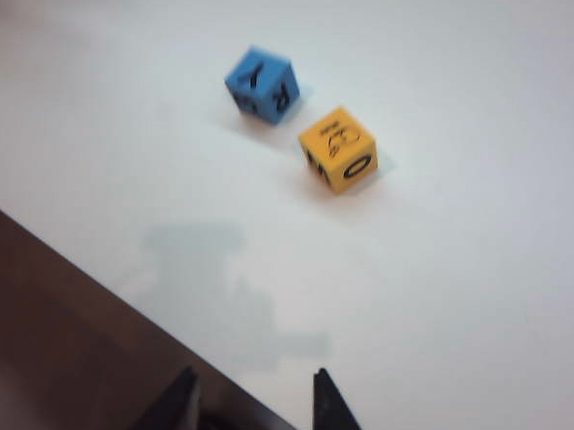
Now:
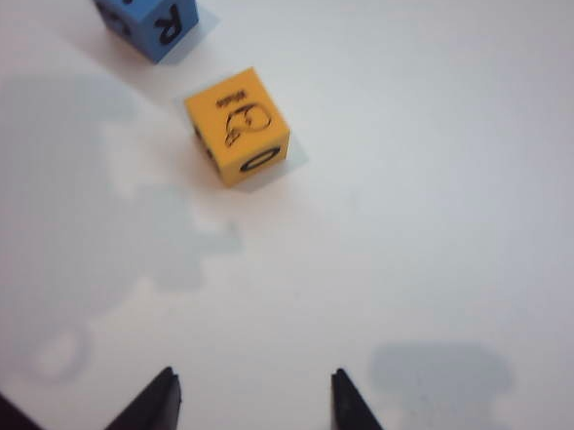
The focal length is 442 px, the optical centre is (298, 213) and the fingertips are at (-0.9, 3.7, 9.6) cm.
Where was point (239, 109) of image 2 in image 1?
[336, 132]
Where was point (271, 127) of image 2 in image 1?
[360, 139]
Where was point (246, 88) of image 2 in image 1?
[339, 118]
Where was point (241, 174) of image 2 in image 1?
[345, 180]
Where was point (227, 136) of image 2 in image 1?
[330, 151]
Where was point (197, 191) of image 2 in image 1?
[314, 202]
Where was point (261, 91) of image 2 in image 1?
[350, 118]
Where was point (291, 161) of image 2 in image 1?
[383, 168]
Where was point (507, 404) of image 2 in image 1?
out of view
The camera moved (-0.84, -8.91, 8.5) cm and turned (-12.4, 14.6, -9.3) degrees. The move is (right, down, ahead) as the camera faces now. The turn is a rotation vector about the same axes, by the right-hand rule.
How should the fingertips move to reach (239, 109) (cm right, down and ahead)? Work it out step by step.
Same point in image 1: (336, 132)
Lens distortion: small
With the camera's turn undone = (336, 132) rotated by (12.4, -14.6, 9.3) degrees = (243, 25)
Shift in y = 25 - 109 = -84 px
Pixels from centre = 25 - 213 = -188 px
Depth = (focal length * move down - pixels from centre * move ahead) / shift = (442 * (-8.91) - (-188) * 8.5) / (-84) = (-3938.22 - (-1598)) / (-84) = -2340.22 / (-84) = 27.9 cm
Right of the camera = (x - centre x) * depth / focal length = (239 - 298) * 27.9 / 442 = -3.7 cm
Down from the camera = (y - centre y) * depth / focal length = (109 - 213) * 27.9 / 442 = -6.6 cm
From the fingertips = (right, down, depth) - fingertips = (-3.7, -6.6, 27.9) - (-0.9, 3.7, 9.6) = (-2.8, -10.3, 18.3) cm
Is that point where the fingertips would close? no
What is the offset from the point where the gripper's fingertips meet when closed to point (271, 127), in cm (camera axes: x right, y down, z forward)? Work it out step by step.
Same point in image 1: (360, 139)
Lens distortion: small
With the camera's turn undone = (360, 139) rotated by (12.4, -14.6, 9.3) degrees = (267, 39)
Shift in y = 39 - 127 = -88 px
Pixels from centre = 39 - 213 = -174 px
Depth = (focal length * move down - pixels from centre * move ahead) / shift = (442 * (-8.91) - (-174) * 8.5) / (-88) = (-3938.22 - (-1479)) / (-88) = -2459.22 / (-88) = 27.9 cm
Right of the camera = (x - centre x) * depth / focal length = (271 - 298) * 27.9 / 442 = -1.7 cm
Down from the camera = (y - centre y) * depth / focal length = (127 - 213) * 27.9 / 442 = -5.4 cm
From the fingertips = (right, down, depth) - fingertips = (-1.7, -5.4, 27.9) - (-0.9, 3.7, 9.6) = (-0.8, -9.1, 18.3) cm
Is that point where the fingertips would close? no
